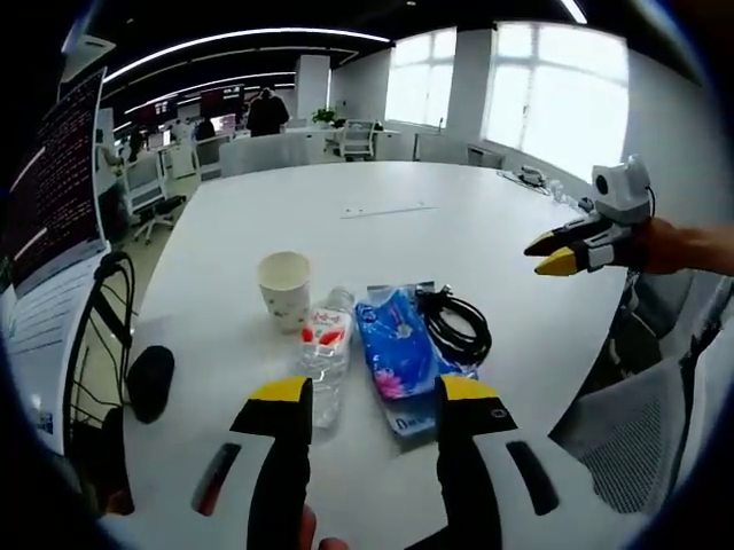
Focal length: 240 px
Operator: Could you figure out which of the spot at (192, 202) and the blue tissue pack at (393, 347) is farther away? Format: JSON
Robot: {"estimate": "spot at (192, 202)"}
Operator: Could you estimate how far the thin pale strip at (388, 210) is from the camera? Measure in inches. Round it. Format: JSON
Robot: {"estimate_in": 24}
Operator: The spot at (487, 279) closer than the spot at (429, 116)? Format: JSON
Robot: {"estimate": true}
Operator: From the camera, how far is the spot at (231, 316)? Measure in inches. Round it. Format: JSON
Robot: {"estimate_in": 11}
Operator: the depth at the spot at (520, 329)? Measure in inches. Round it. Format: JSON
Robot: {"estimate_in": 12}
Operator: From the viewpoint of this shot, is the spot at (353, 125) under 200 inches away? Format: JSON
Robot: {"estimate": true}
